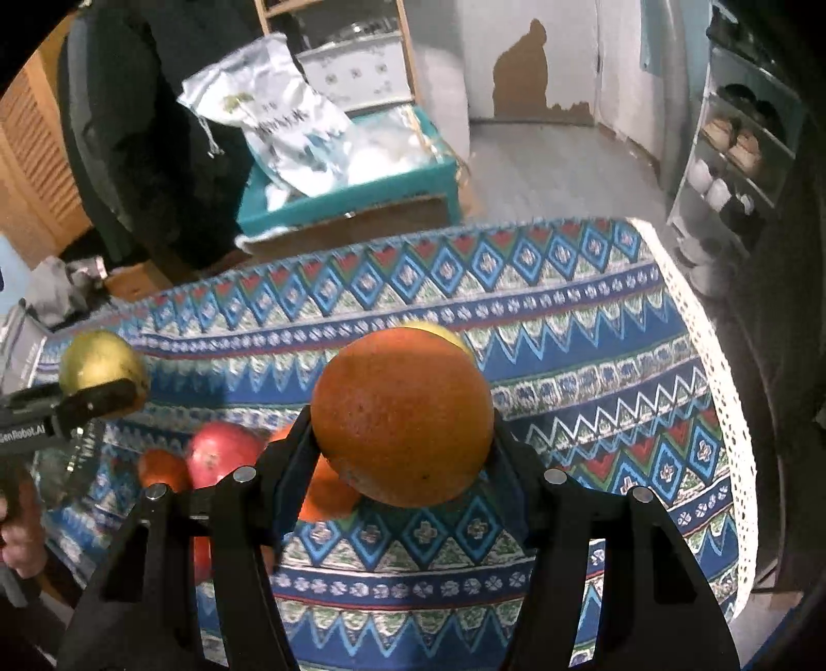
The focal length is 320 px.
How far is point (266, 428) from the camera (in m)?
0.239
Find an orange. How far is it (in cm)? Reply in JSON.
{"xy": [400, 406], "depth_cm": 8.6}
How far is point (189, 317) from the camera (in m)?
0.302
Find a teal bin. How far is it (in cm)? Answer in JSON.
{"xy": [437, 178], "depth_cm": 43.1}
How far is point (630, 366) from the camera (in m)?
0.199
